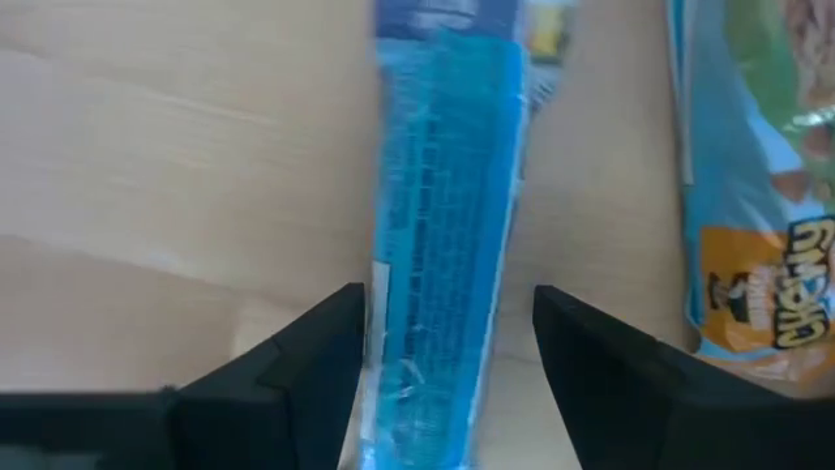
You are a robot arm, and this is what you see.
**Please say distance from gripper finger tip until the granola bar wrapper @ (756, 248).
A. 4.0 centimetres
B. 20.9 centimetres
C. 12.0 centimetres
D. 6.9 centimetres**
D

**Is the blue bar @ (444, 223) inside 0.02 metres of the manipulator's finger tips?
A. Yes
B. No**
B

